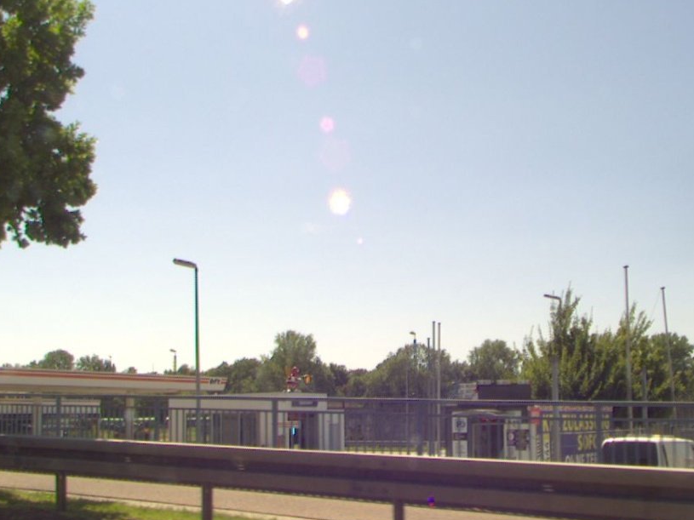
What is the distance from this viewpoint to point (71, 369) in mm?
46663

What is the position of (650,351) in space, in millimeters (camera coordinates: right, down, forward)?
(12174, 3522, 32775)

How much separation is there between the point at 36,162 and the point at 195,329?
1498 centimetres

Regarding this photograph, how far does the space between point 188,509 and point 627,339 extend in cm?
2172

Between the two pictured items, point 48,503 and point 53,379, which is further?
point 53,379

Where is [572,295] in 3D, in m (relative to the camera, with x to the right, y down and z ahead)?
(7.96, 1.24, 29.17)

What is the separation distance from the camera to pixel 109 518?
7.99 metres

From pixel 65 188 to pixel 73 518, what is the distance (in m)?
4.29

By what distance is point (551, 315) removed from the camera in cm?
2933

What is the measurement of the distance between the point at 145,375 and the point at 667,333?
32684 millimetres

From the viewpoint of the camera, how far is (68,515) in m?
8.04

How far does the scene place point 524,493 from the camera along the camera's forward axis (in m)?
5.35

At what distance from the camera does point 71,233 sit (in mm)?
10090

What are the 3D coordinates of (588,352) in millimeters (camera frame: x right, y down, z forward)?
(8326, 3080, 28179)

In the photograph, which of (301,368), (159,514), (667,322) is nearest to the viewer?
(159,514)

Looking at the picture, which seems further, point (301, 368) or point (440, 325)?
point (301, 368)

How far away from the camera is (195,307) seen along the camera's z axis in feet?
81.5

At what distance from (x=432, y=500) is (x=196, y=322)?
768 inches

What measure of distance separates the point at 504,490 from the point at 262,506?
14.8 ft

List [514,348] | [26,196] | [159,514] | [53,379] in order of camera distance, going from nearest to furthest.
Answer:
[159,514], [26,196], [514,348], [53,379]

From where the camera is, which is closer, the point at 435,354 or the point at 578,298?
the point at 435,354

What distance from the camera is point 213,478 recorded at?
22.6 ft

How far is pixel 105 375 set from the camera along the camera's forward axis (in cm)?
4849
